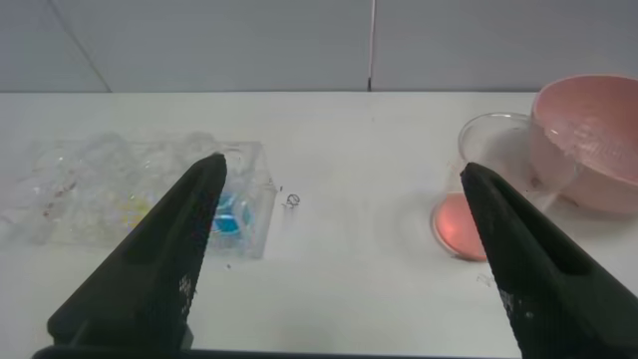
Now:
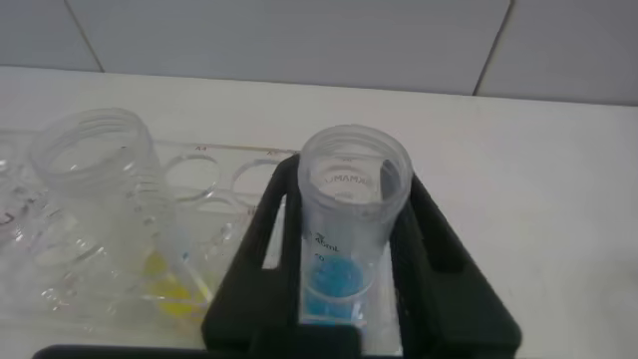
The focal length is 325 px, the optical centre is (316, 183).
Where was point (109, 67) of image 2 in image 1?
[115, 88]
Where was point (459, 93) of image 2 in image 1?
[359, 90]
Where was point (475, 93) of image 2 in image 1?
[369, 89]
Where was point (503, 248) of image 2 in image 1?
[349, 191]
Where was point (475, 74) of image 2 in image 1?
[365, 76]
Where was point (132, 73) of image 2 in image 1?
[133, 89]
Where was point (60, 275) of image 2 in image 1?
[97, 216]
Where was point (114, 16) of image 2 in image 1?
[117, 54]
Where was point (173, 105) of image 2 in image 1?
[161, 111]
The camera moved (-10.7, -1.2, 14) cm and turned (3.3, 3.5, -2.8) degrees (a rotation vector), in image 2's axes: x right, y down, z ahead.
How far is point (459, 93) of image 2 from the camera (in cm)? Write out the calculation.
Same point in image 1: (359, 90)
Lens distortion: small
With the camera's turn undone = (359, 90) rotated by (-3.3, -3.5, 2.8) degrees = (342, 112)
Shift in x = 342 - 459 = -117 px
Pixels from centre = 342 - 316 = 26 px
Depth = (focal length × move right - pixels from centre × move ahead) / shift = (325 × (-10.7) - 26 × 14) / (-117) = (-3477.5 - 364) / (-117) = -3841.5 / (-117) = 32.8 cm
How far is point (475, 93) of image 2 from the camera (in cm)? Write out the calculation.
Same point in image 1: (369, 89)
Lens distortion: small
With the camera's turn undone = (369, 89) rotated by (-3.3, -3.5, 2.8) degrees = (352, 112)
Shift in x = 352 - 475 = -123 px
Pixels from centre = 352 - 316 = 36 px
Depth = (focal length × move right - pixels from centre × move ahead) / shift = (325 × (-10.7) - 36 × 14) / (-123) = (-3477.5 - 504) / (-123) = -3981.5 / (-123) = 32.4 cm
